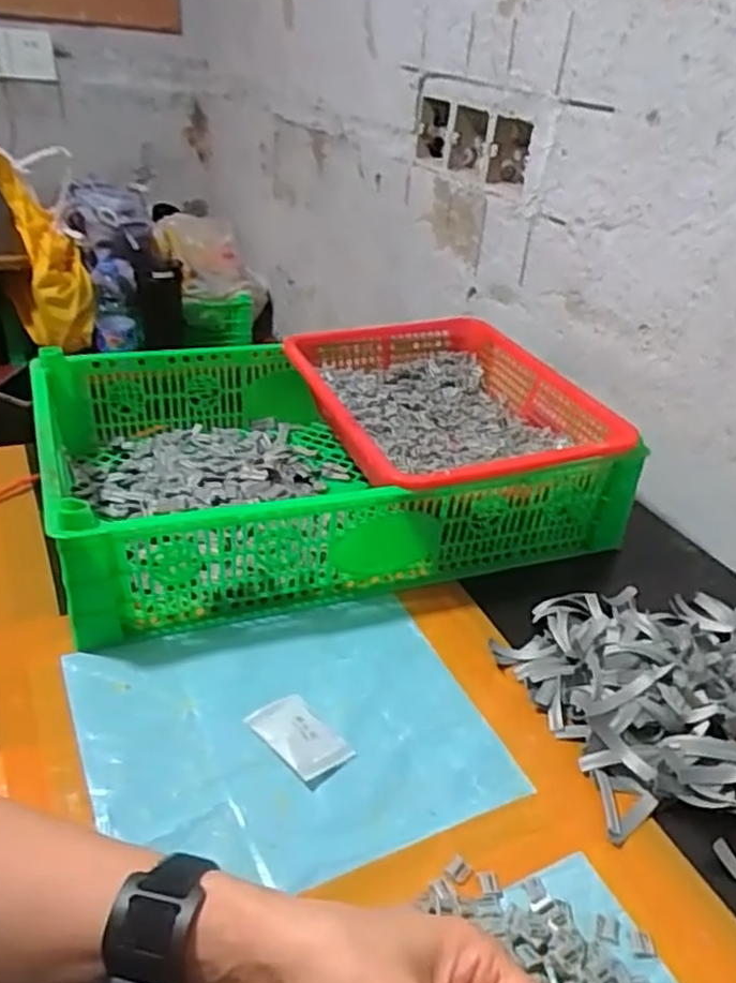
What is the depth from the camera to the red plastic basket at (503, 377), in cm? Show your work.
Edge pixels: (284, 342), (640, 439)
Real size across the line of sight ≈ 34.6 cm
Size in the image = √((640 - 284)² + (439 - 342)²) = 369 px
Focal length ≈ 740 px
Distance = focal length · real size / size in the image = 740 · 34.6 / 369 = 69.4 cm
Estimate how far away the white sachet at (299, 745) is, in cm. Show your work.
Edge pixels: (267, 705), (333, 771)
Real size across the line of sight ≈ 5.8 cm
Size in the image = √((333 - 267)² + (771 - 705)²) = 93 px
Distance = focal length · real size / size in the image = 740 · 5.8 / 93 = 46.2 cm
